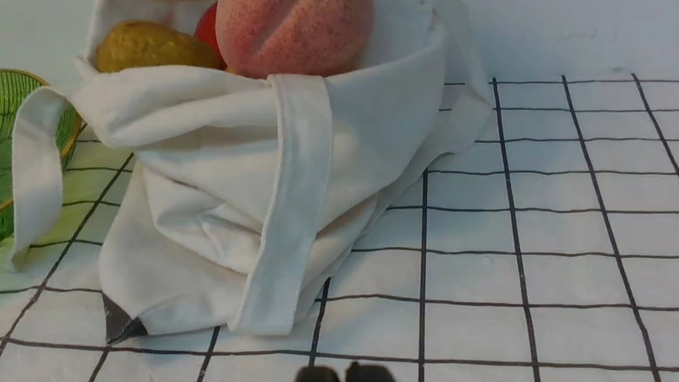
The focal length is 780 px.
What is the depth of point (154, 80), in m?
0.386
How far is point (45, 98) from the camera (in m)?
0.473
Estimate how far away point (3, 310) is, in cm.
39.5
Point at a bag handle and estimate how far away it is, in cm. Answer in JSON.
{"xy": [263, 317], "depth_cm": 36.1}
